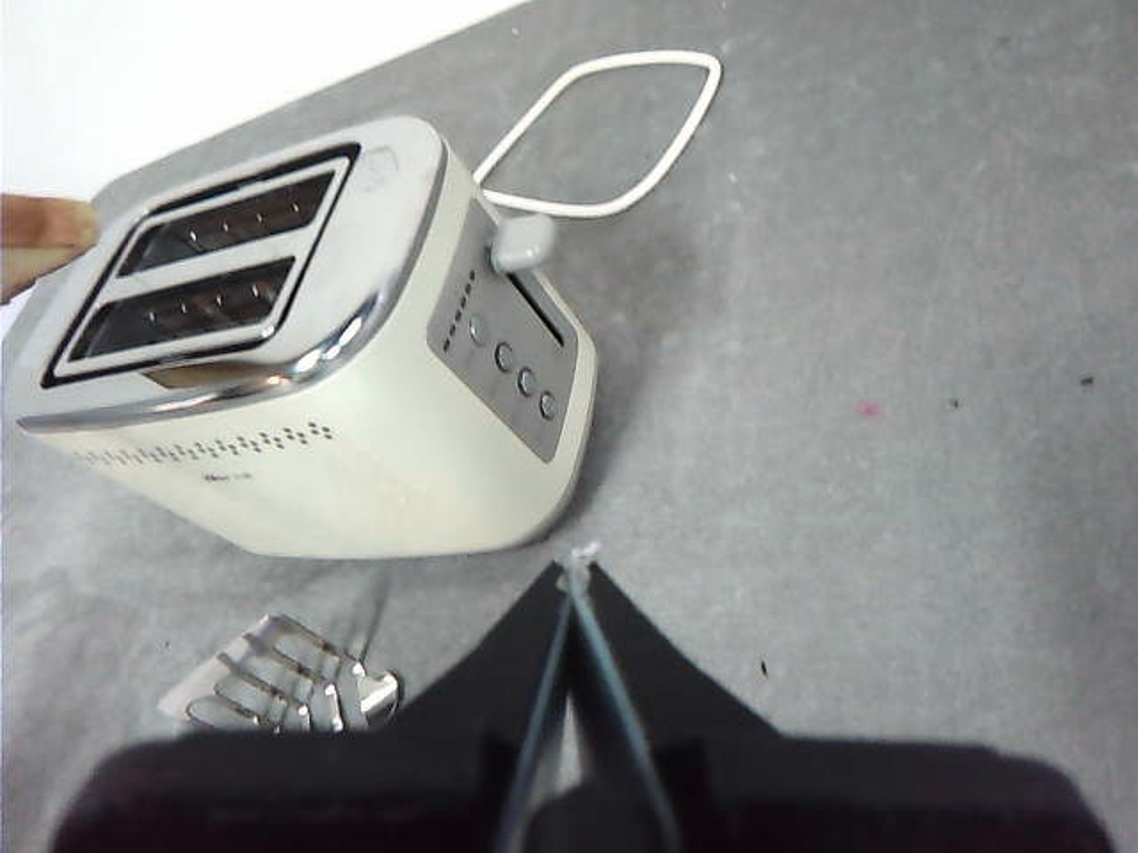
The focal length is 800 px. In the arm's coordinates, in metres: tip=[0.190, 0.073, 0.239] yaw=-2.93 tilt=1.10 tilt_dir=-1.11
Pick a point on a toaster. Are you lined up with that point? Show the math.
Toaster: pixel (313, 350)
Spot straight below the gripper: (850, 844)
Offset right in the picture: about -0.128 m
Offset up in the picture: about 0.138 m
Picture right, in the arm's axes = (cos(yaw), sin(yaw)) = (cos(-2.93), sin(-2.93)) = (-0.978, -0.210)
Picture up, in the arm's axes = (-sin(yaw), cos(yaw)) = (0.210, -0.978)
Move = offset right * picture right + offset up * picture up = -0.128 * (-0.978, -0.210) + 0.138 * (0.210, -0.978) = (0.154, -0.108) m
New position = tip + move = (0.190, 0.073) + (0.154, -0.108) = (0.344, -0.035) m
Length of the move = sqrt(0.154^2 + (-0.108)^2) = 0.188 m
Lined up (within 0.02 m)? 0.188 >= 0.02, so no
